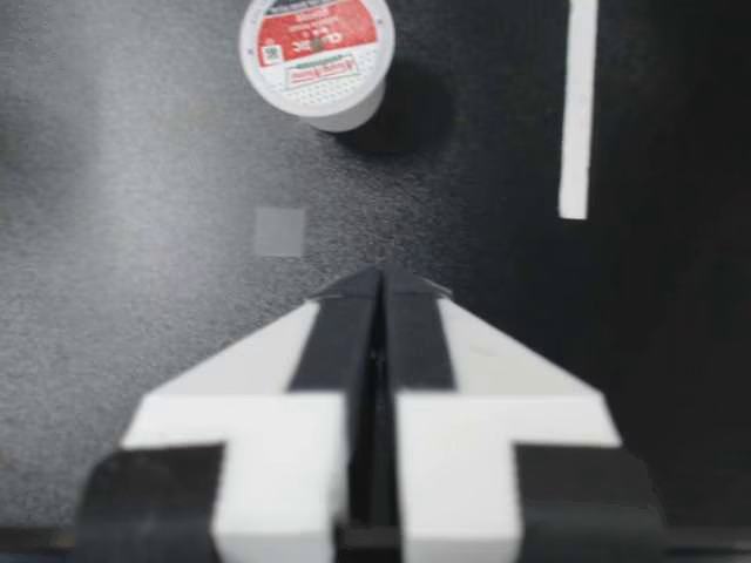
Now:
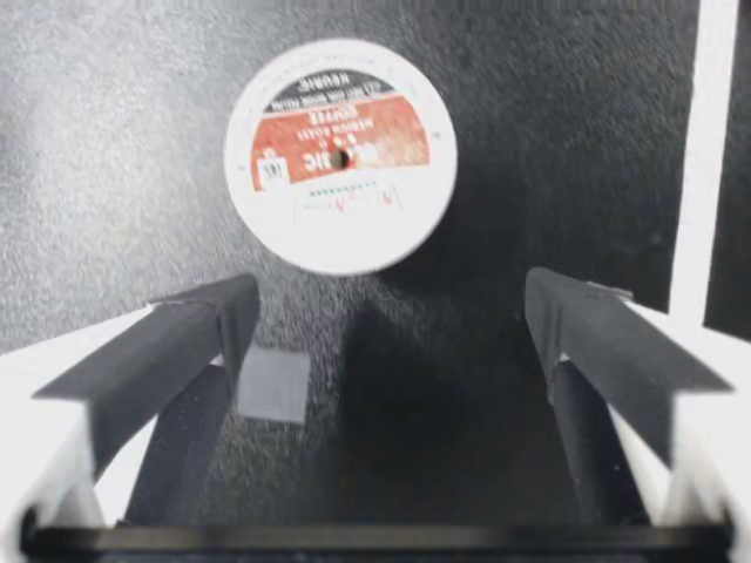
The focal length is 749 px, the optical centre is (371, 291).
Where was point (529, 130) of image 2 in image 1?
[455, 39]
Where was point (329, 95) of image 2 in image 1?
[308, 2]
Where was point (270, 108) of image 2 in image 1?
[269, 12]
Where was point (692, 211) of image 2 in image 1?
[574, 87]
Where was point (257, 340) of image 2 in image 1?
[266, 200]
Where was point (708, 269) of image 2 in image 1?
[588, 127]
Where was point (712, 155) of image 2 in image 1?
[586, 47]
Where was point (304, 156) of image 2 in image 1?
[293, 43]
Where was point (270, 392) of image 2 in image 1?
[277, 236]
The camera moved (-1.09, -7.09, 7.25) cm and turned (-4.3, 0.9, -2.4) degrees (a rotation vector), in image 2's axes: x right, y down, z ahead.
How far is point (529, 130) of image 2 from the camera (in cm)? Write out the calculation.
Match in image 1: (455, 39)
Lens distortion: small
With the camera's turn undone = (455, 39) rotated by (4.3, -0.9, 2.4) degrees = (457, -21)
Disparity in y = -21 − 130 = -151 px
Pixels from centre = -21 − 291 = -312 px
Depth = (focal length × move down − pixels from centre × move ahead) / disparity = (749 × (-7.09) − (-312) × 7.25) / (-151) = (-5310.41 − (-2262)) / (-151) = -3048.41 / (-151) = 20.2 cm
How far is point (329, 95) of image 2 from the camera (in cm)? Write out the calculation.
Match in image 1: (308, 2)
Lens distortion: small
With the camera's turn undone = (308, 2) rotated by (4.3, -0.9, 2.4) degrees = (308, -68)
Disparity in y = -68 − 95 = -163 px
Pixels from centre = -68 − 291 = -359 px
Depth = (focal length × move down − pixels from centre × move ahead) / disparity = (749 × (-7.09) − (-359) × 7.25) / (-163) = (-5310.41 − (-2602.75)) / (-163) = -2707.66 / (-163) = 16.6 cm
